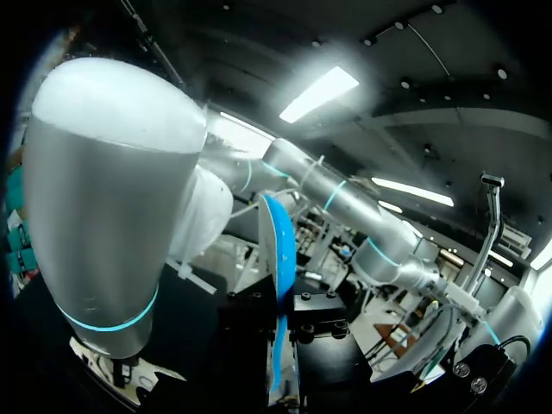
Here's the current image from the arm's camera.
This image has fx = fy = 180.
<question>In this picture, how far from the camera is point (x=371, y=156)? In feet, please.</question>
<answer>14.6 feet.</answer>
<question>What's the z-distance of point (x=348, y=69) from the camera? In feet, please.</question>
<answer>I'd say 6.1 feet.</answer>
<question>What's the distance to point (x=239, y=63) from the camera position? In feet, please.</question>
<answer>8.8 feet or so.</answer>
<question>Let me know the depth of point (x=231, y=222). In feet, please.</question>
<answer>Somewhere near 5.1 feet.</answer>
<question>Which object has the greater depth, point (x=215, y=321) or point (x=216, y=84)?</question>
<answer>Point (x=216, y=84) is more distant.</answer>
